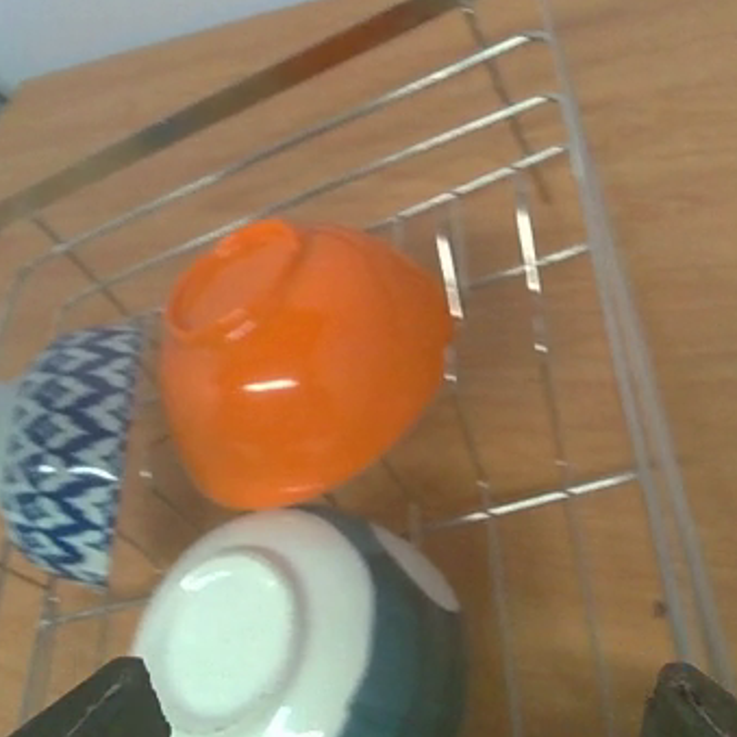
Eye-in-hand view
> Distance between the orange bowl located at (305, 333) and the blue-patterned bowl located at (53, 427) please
4.3 inches.
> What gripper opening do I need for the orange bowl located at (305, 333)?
3.9 inches.
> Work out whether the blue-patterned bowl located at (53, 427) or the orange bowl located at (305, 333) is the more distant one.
The blue-patterned bowl.
